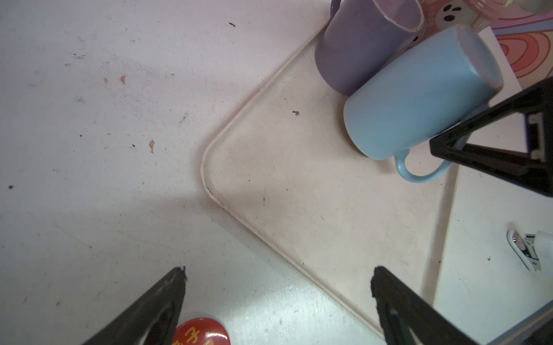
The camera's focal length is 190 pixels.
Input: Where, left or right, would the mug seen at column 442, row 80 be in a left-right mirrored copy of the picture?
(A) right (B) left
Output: B
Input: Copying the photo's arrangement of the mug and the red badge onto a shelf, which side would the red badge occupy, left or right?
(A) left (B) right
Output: A
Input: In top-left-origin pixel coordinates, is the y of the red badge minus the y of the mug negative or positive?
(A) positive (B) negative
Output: A
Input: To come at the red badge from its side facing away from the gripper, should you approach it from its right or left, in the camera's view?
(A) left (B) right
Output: A
